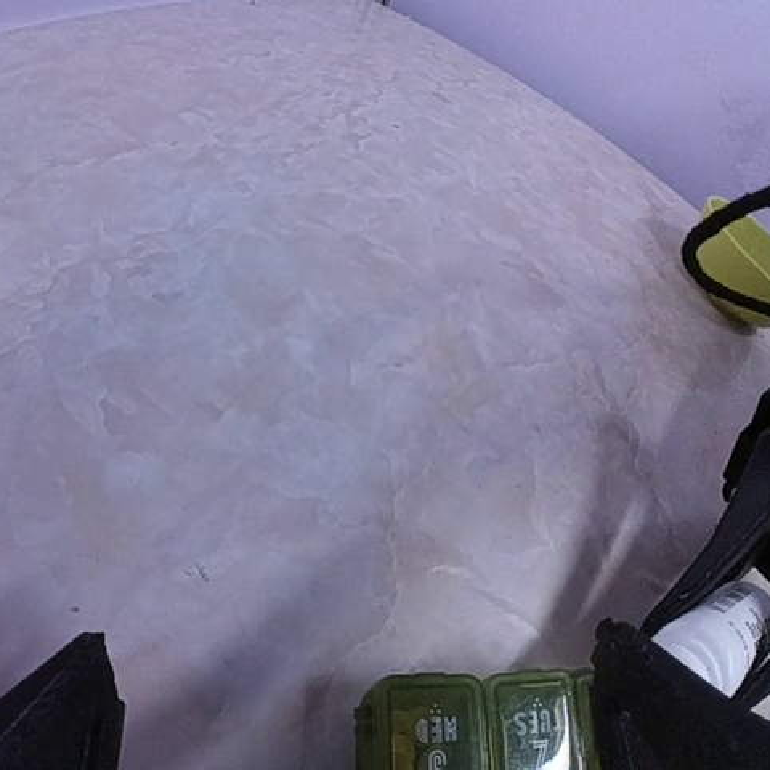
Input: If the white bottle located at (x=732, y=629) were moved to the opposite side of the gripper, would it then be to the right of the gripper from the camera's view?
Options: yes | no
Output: no
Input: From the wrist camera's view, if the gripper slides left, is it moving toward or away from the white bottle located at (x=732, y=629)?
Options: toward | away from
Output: away from
